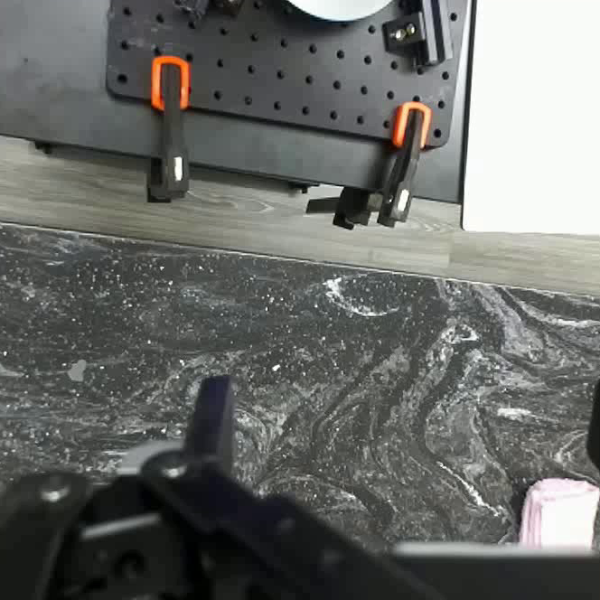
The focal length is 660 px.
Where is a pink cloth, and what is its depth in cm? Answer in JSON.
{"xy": [559, 507], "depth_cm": 60.9}
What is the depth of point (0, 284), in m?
0.467
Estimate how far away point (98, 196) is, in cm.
100.5
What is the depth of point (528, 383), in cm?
60.9
